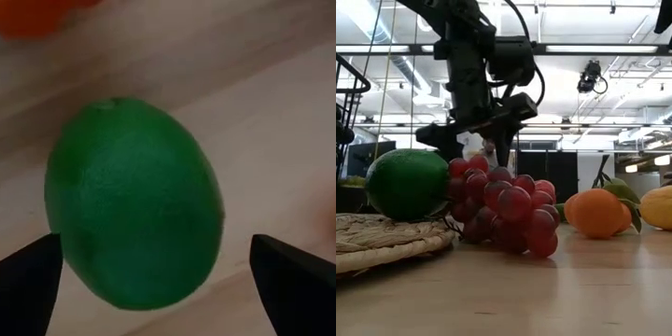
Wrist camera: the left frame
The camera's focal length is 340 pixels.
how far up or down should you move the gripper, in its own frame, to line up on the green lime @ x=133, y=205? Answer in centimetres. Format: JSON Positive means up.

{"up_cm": 1.4}

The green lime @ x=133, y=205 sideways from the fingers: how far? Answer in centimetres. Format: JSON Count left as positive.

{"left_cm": 0.9}

